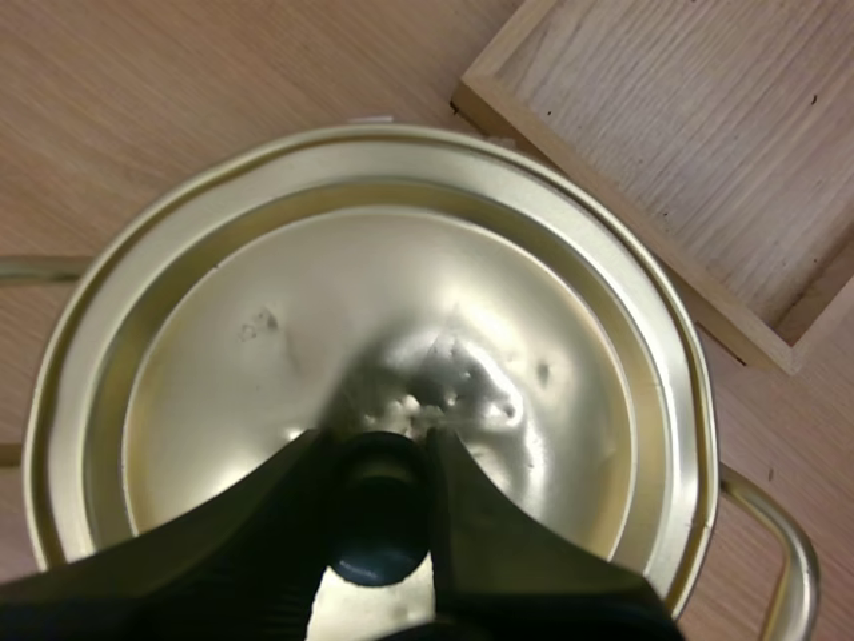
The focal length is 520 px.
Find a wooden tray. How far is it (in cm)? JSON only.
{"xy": [701, 116], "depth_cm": 19.3}
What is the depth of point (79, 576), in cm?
6.3
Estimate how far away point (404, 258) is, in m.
0.133
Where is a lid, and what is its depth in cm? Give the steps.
Pixel: (419, 263)
Edges: (55, 332), (707, 381)
Span in the image = √((707 − 55)² + (381 − 332)²) = 654 px
True span ≈ 16.4 cm
Depth = focal length × true span ÷ span in the image = 520 × 16.4 ÷ 654 = 13.0 cm
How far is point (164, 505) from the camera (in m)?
0.136
